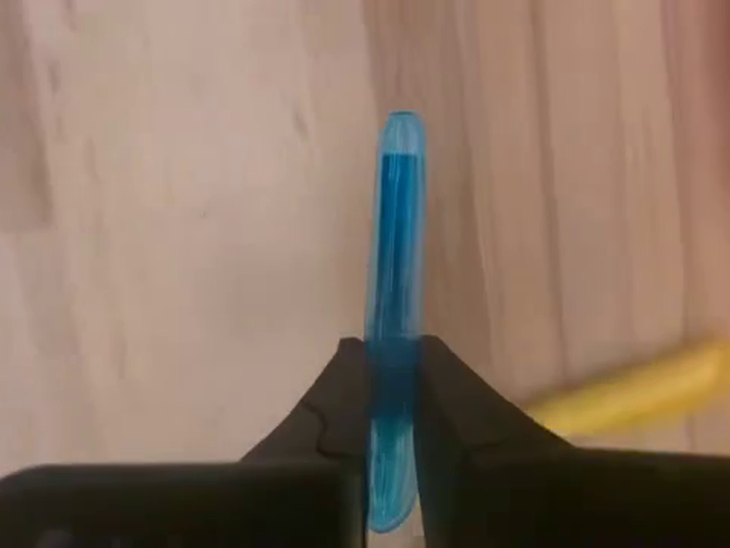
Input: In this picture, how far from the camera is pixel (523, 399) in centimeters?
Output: 16.8
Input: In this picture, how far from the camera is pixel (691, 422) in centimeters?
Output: 16.9
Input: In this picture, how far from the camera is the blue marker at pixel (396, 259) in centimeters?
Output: 10.5
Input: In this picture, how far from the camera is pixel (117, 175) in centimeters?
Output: 15.9
